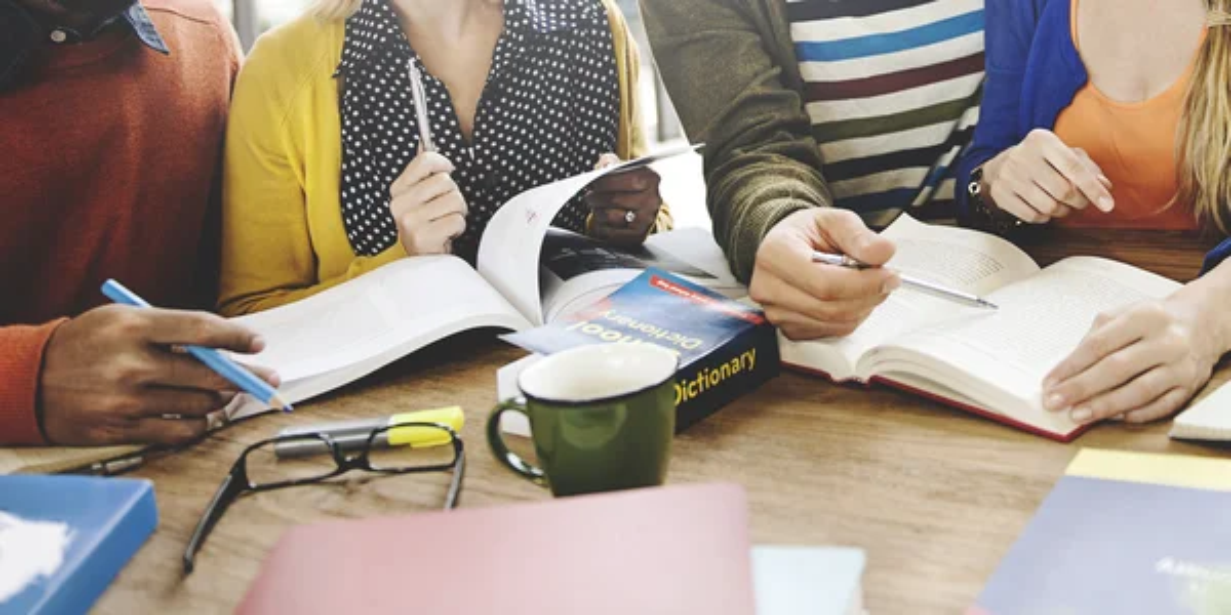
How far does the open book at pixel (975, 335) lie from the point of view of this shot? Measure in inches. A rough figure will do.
about 38 inches
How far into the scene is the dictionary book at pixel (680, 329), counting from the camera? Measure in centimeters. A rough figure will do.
about 101 centimeters
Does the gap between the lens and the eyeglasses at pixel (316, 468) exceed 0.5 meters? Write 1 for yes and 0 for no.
1
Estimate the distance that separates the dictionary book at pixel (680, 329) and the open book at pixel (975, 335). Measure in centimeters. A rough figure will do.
about 19 centimeters
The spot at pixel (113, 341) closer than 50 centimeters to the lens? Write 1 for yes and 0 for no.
0
